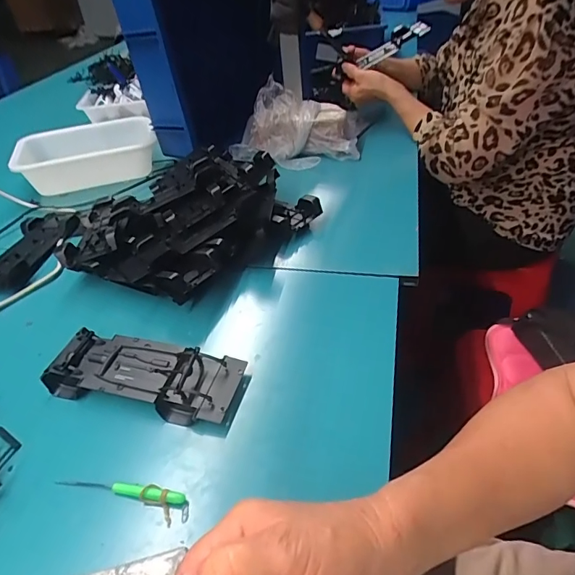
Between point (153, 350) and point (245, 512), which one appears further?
point (153, 350)

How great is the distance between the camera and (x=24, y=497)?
37.4 centimetres

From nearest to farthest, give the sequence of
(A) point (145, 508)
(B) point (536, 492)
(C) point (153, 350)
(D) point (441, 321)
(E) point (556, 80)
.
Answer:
(B) point (536, 492)
(A) point (145, 508)
(C) point (153, 350)
(E) point (556, 80)
(D) point (441, 321)

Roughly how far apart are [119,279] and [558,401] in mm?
460

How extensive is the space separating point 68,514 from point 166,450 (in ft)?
0.287

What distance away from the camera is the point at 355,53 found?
0.973m

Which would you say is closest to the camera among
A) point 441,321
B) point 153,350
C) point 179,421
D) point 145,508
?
point 145,508

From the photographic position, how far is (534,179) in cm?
89.3

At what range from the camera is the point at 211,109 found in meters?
0.857

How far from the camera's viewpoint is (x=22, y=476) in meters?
0.388

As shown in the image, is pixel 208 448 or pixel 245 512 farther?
pixel 208 448

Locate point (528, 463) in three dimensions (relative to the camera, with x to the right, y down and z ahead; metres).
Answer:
(0.162, 0.119, 0.300)

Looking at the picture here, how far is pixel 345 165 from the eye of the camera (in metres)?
0.834

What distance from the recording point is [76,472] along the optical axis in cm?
38.5

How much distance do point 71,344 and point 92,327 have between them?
5.3cm

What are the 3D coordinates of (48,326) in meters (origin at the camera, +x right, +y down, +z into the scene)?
(-0.283, 0.047, 0.527)

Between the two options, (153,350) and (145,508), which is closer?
(145,508)

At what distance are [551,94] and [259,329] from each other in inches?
26.81

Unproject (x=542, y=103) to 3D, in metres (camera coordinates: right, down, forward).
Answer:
(0.446, -0.323, 0.780)

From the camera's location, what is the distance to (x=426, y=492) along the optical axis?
26.4 cm

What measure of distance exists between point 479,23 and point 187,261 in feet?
2.872

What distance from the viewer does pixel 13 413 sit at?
0.436m

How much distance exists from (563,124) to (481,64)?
0.191 meters
